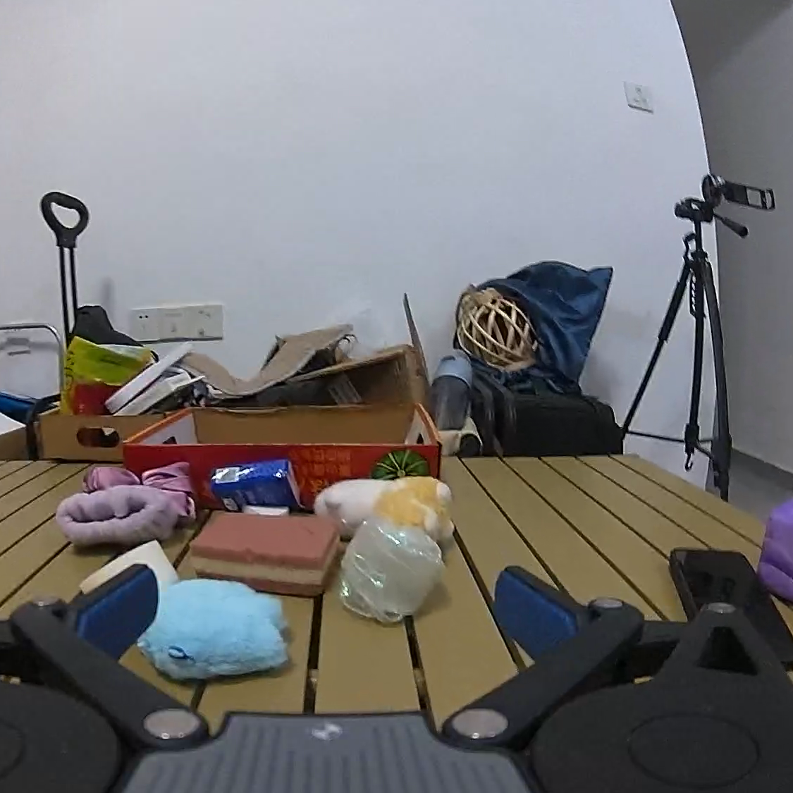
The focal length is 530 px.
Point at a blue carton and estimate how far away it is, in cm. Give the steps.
Location: (253, 485)
Edge pixels: (211, 490), (292, 484)
Size in the image = √((292 − 211)² + (490 − 484)²) = 81 px
Actual size ≈ 7.7 cm
Distance = focal length × actual size / size in the image = 530 × 7.7 / 81 = 50.4 cm
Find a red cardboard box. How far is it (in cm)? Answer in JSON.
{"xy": [287, 450], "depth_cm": 50.9}
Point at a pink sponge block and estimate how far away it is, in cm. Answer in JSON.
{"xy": [267, 548], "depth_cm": 36.9}
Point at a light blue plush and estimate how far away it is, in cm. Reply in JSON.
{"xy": [218, 629], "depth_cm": 26.1}
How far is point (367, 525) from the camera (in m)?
0.338
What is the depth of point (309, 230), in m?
1.215
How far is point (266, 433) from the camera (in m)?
0.740
